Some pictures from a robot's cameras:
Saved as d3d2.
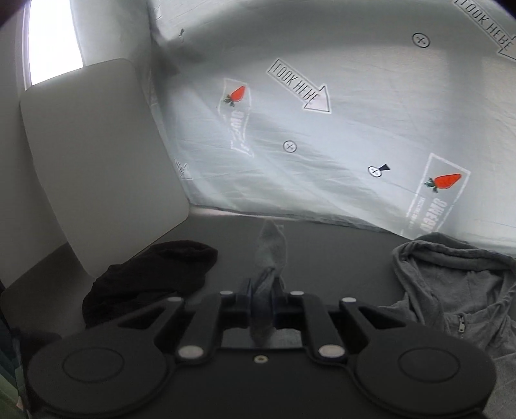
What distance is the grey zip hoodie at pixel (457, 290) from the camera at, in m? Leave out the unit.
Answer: 0.30
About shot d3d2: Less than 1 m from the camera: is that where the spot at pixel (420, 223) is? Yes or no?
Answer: yes
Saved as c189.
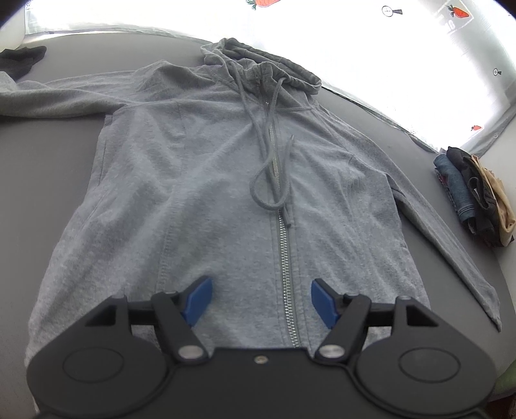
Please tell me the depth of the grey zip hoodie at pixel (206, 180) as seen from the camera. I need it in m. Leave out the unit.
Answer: 0.19
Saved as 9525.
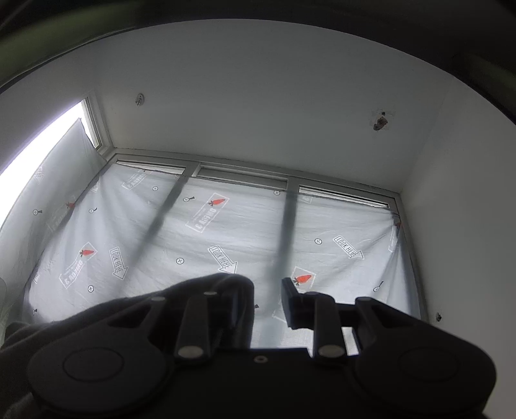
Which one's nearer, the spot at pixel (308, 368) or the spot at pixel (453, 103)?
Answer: spot at pixel (308, 368)
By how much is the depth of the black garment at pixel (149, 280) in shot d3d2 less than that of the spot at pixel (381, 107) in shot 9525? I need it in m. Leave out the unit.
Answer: 0.41
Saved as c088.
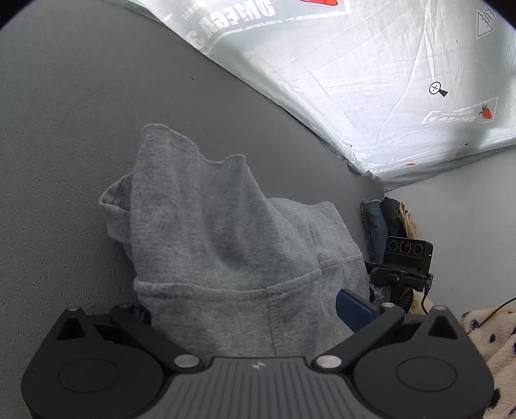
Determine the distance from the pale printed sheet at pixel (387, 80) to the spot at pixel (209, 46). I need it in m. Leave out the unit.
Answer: 0.28
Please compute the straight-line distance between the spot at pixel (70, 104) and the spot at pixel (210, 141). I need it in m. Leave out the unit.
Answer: 0.13
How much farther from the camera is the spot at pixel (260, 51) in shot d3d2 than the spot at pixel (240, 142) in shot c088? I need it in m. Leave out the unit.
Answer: 0.13
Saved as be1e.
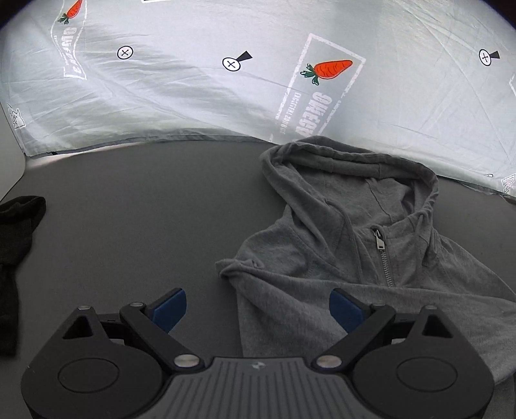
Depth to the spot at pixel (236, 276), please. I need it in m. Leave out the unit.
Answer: 0.21
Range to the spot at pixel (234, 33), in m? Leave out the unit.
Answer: 0.24
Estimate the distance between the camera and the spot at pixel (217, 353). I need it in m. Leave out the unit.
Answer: 0.17
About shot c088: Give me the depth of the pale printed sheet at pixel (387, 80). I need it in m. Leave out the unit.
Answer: 0.30
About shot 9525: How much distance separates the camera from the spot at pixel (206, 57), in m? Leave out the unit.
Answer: 0.81
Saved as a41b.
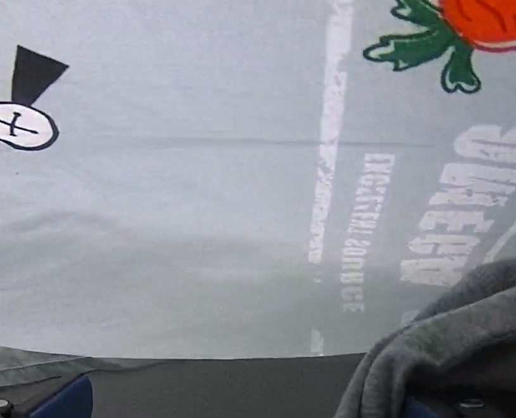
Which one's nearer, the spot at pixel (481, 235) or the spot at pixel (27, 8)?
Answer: spot at pixel (27, 8)
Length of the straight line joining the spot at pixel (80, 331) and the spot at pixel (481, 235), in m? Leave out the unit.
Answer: 0.18
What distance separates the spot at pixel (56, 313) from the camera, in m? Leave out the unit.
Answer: 0.20
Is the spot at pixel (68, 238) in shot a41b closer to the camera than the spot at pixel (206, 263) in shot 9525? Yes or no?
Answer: yes
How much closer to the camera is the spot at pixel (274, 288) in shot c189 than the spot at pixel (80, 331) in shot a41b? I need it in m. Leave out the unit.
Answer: 0.03
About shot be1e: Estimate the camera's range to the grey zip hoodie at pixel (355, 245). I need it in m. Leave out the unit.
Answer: 0.23
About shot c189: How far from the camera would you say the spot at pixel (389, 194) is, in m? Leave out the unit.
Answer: 0.30
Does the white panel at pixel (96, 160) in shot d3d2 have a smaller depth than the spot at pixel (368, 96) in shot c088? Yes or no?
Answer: no
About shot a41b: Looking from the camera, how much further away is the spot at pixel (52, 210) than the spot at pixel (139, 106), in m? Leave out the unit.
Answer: 0.04
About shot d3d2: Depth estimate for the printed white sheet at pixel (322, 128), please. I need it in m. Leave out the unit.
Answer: 0.42
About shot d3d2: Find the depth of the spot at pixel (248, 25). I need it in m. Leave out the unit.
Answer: 0.36
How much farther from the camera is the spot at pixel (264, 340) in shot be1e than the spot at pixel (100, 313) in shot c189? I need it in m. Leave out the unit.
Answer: 0.11
